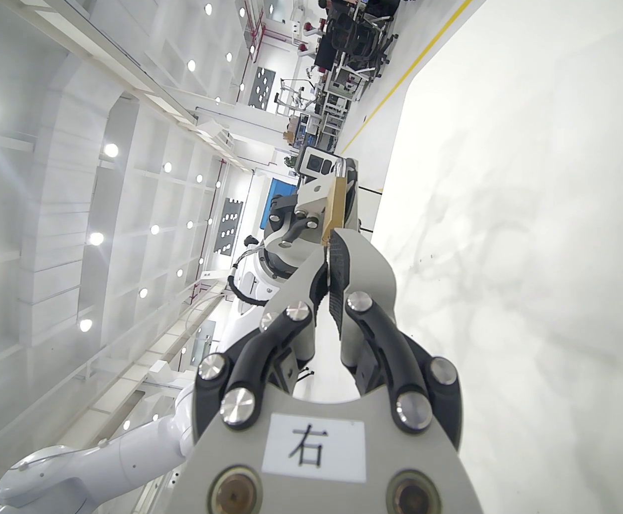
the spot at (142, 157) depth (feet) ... 11.7
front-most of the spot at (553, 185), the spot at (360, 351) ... spot at (360, 351)
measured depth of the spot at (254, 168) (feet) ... 19.2
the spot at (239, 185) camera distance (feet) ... 19.1
